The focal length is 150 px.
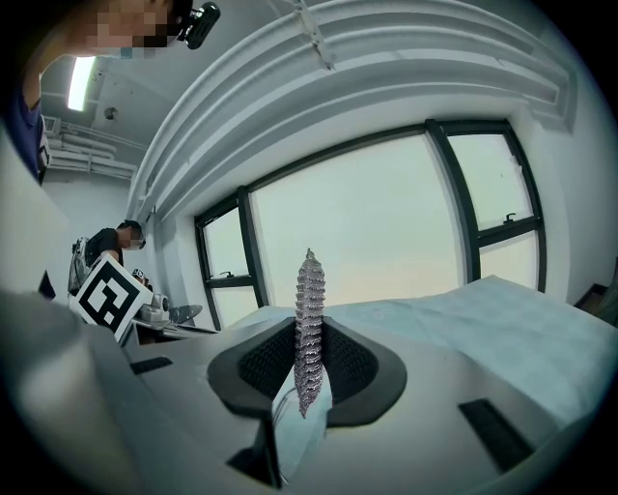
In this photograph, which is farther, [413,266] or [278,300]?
[278,300]

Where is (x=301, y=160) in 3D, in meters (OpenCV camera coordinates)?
(-0.047, -0.701, 1.101)

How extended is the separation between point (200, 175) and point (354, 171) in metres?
1.450

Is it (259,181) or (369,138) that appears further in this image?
(259,181)

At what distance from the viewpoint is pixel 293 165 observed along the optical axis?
1.134 metres

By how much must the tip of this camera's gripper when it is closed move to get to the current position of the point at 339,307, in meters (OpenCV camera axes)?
(0.170, 0.263, 0.600)

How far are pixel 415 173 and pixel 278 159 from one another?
1.028 m

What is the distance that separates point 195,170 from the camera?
3.705ft

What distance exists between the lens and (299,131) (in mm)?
787

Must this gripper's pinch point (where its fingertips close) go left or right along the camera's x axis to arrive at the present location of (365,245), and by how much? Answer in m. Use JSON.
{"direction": "right", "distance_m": 0.421}

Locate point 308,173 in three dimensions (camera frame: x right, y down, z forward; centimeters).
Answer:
(0.8, -60.7, 114.4)

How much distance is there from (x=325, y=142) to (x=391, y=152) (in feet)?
1.622

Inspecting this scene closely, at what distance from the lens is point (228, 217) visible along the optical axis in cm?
148.3

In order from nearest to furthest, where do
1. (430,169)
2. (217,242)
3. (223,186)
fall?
1. (430,169)
2. (223,186)
3. (217,242)

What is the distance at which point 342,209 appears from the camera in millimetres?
1056

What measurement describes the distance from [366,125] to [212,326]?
103.35 inches

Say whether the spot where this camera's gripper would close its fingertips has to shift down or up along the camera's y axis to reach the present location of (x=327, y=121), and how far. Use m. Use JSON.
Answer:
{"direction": "up", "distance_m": 0.814}

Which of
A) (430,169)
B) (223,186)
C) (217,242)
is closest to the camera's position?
(430,169)

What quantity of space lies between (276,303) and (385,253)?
1049 millimetres

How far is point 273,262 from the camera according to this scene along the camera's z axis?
131.7 cm

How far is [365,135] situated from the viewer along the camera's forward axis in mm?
894

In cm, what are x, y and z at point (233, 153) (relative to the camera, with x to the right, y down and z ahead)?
(-61.9, -77.5, 102.0)

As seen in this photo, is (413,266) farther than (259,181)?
No

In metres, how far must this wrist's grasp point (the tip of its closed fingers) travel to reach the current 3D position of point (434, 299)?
0.703

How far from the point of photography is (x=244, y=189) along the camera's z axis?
4.342 feet

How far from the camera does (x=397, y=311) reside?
516 millimetres

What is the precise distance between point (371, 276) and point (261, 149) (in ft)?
3.959
